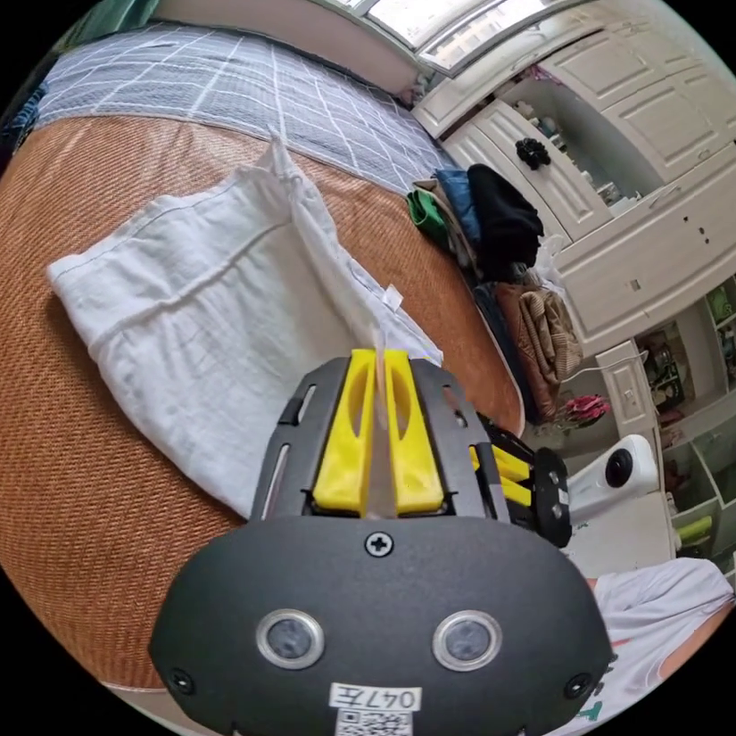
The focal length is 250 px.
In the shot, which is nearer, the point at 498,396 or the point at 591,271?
the point at 498,396

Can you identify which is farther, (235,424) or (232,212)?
(232,212)

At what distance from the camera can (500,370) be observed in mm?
1277

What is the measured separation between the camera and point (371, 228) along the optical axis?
990mm

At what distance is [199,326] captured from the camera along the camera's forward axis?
0.457 metres

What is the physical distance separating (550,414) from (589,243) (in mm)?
2079

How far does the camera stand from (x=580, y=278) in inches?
73.10

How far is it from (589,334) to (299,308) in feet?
8.714

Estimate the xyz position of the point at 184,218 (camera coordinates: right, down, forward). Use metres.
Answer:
(-0.486, -0.377, 0.481)

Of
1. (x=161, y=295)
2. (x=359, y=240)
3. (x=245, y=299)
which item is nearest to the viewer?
(x=161, y=295)

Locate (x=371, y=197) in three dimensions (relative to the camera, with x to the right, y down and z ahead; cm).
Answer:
(0.8, -85.5, 109.3)

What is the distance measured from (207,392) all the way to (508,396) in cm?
135.4

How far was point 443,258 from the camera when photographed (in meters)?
1.331

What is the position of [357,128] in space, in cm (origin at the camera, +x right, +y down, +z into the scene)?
(-11.8, -189.8, 144.8)

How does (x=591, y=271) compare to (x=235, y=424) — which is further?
(x=591, y=271)

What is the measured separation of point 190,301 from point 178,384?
0.596 feet

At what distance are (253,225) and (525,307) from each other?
48.41 inches

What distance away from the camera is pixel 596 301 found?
1.760 meters

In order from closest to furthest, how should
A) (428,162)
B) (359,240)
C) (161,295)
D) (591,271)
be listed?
(161,295), (359,240), (591,271), (428,162)

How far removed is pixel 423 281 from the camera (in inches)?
43.06

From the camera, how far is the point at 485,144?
2268 mm

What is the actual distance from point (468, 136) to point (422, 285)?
3327 millimetres

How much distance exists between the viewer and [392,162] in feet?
4.953
